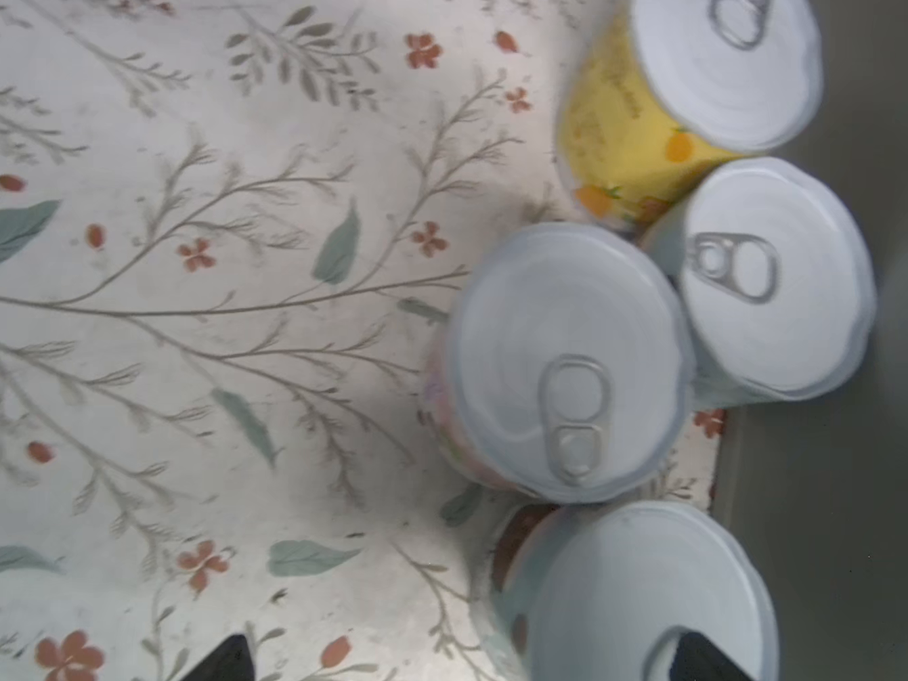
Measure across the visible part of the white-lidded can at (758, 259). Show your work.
Physical span ≈ 7.4 cm
Edges: (727, 164), (803, 399)
Span in pixels = √((803 − 727)² + (399 − 164)²) = 247 px
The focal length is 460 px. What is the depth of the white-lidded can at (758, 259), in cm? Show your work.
Distance = focal length × physical span / span in pixels = 460 × 7.4 / 247 = 13.8 cm
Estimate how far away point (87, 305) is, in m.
0.158
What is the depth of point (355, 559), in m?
0.167
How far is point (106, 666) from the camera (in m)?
0.148
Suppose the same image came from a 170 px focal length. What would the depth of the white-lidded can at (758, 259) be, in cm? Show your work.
Distance = focal length × physical span / span in pixels = 170 × 7.4 / 247 = 5.1 cm
